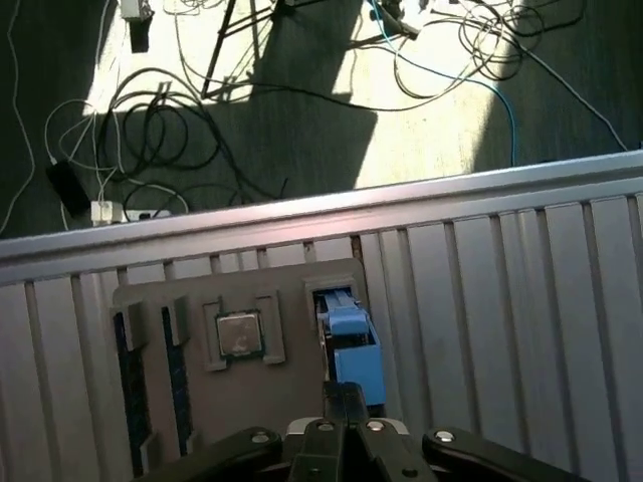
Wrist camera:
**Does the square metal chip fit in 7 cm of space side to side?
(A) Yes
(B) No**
A

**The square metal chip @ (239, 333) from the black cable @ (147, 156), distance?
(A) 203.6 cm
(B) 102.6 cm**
B

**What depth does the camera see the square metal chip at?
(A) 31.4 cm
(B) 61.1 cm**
A

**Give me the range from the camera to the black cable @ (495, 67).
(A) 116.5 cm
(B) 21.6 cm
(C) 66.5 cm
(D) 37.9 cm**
A

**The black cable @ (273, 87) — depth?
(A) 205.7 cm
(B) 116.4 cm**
B

